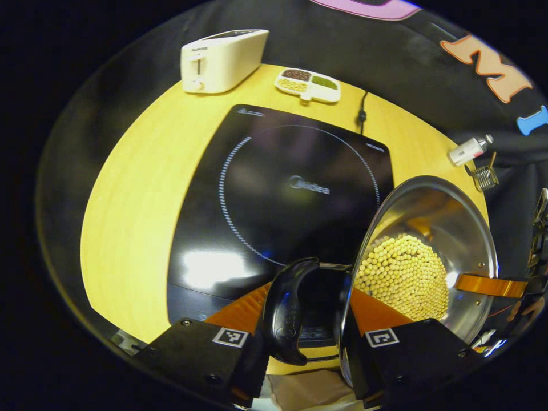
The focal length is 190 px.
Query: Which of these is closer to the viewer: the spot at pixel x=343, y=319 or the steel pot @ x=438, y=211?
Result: Should be the spot at pixel x=343, y=319.
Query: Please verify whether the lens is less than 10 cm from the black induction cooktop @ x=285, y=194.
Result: no
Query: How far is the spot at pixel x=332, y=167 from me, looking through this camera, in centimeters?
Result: Approximately 22.0 cm.
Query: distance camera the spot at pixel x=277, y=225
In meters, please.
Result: Roughly 0.186 m from the viewpoint.
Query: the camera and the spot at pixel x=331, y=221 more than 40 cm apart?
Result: no
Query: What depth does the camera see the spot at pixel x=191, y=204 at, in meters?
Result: Roughly 0.184 m from the viewpoint.
